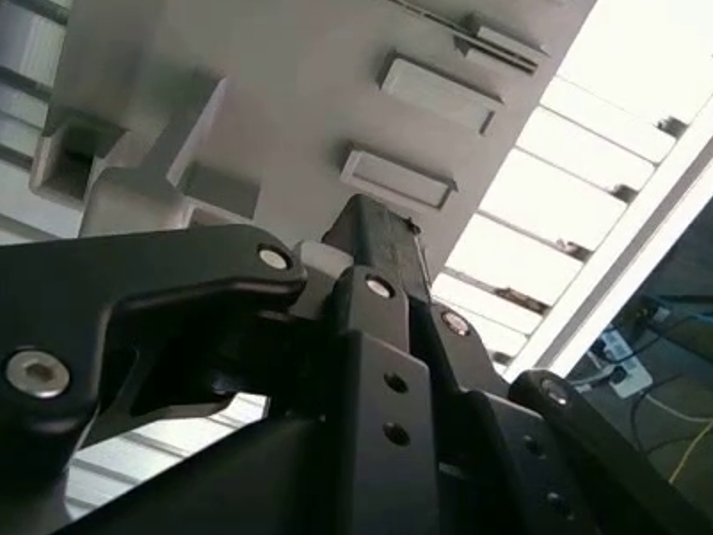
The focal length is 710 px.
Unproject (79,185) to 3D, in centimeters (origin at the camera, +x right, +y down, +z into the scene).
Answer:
(-13.0, -3.8, 32.4)

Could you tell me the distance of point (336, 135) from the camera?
1.135ft

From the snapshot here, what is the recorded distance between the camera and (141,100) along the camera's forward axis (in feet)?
1.099

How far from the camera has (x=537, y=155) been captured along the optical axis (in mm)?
363

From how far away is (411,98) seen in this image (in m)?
0.330

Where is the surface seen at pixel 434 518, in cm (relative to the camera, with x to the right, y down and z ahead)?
(0.8, 2.7, 7.6)

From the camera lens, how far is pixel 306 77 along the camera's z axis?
1.086 ft

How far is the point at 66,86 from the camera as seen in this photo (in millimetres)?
331

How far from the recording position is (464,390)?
4.41 inches

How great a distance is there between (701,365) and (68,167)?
4.458 feet

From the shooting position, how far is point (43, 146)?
307mm

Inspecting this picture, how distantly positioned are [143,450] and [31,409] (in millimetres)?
416

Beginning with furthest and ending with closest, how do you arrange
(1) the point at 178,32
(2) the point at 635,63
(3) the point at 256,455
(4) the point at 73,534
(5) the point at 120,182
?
(2) the point at 635,63 → (1) the point at 178,32 → (5) the point at 120,182 → (3) the point at 256,455 → (4) the point at 73,534

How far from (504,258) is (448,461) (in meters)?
0.295

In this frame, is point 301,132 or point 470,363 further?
point 301,132

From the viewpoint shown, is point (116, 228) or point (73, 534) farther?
point (116, 228)

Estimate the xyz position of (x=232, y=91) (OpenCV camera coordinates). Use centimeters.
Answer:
(-5.9, -8.4, 33.4)

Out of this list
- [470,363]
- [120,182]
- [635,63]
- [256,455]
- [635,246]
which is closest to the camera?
[256,455]

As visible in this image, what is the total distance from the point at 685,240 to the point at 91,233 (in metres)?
1.296

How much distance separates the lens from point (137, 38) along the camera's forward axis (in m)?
0.321

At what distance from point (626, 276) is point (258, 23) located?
0.240m

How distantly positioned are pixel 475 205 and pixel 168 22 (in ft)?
0.573

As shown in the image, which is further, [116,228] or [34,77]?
[34,77]
